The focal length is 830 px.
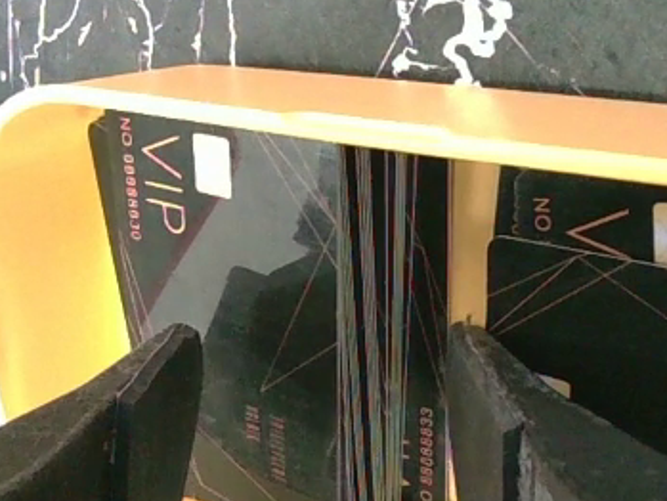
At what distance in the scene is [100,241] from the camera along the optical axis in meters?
0.180

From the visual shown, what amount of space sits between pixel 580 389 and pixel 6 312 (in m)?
0.115

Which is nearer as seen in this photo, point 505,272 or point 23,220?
point 505,272

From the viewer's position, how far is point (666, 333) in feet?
0.386

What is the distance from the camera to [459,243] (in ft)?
0.471

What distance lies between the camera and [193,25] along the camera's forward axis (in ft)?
0.571

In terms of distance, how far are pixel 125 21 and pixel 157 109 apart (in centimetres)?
6.7

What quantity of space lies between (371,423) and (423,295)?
26 millimetres

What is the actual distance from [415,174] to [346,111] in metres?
0.027

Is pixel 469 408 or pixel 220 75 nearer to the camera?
pixel 469 408

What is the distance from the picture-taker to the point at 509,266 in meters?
0.130

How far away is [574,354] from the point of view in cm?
12.7

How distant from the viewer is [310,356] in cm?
14.9

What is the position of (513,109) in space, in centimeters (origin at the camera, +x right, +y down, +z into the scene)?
(2.6, -2.0, 11.7)

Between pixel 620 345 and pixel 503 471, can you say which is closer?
pixel 503 471

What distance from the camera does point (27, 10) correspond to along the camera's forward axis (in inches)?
7.97

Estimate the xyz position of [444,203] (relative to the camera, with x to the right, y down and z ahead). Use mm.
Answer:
(19, -8, 141)

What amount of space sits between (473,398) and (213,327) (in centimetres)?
6.6

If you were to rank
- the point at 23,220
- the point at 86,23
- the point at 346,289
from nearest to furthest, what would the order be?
the point at 346,289 < the point at 23,220 < the point at 86,23

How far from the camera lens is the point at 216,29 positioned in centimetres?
17.1

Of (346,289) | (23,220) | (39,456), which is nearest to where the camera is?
(39,456)

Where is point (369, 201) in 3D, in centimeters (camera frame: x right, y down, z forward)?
(0.6, -0.8, 13.5)
